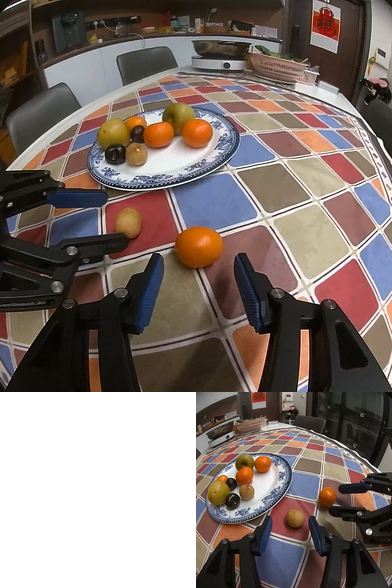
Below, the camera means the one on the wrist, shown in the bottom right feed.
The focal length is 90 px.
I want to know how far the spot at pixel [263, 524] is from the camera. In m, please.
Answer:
Its depth is about 0.094 m.
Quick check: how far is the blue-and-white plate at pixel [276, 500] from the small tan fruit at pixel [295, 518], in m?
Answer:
I get 0.044 m.
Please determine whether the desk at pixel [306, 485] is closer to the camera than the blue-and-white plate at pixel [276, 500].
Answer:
No
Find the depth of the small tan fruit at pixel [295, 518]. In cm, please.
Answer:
Roughly 11.6 cm.
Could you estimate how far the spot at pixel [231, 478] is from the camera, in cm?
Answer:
15.9 cm.
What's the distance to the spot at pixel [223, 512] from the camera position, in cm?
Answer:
Close to 12.4 cm.
